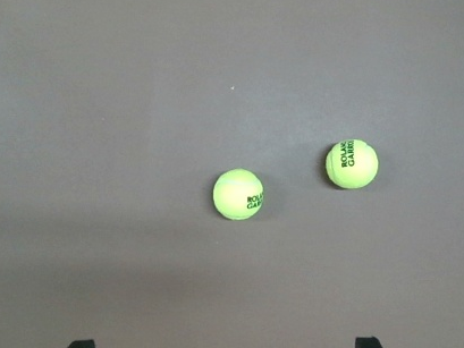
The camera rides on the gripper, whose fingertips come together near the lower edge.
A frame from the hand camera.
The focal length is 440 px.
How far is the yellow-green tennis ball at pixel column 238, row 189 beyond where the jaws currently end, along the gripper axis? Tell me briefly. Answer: That'd be 0.40 meters.
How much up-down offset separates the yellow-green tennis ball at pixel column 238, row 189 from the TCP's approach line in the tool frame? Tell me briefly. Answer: Roughly 0.01 meters up.
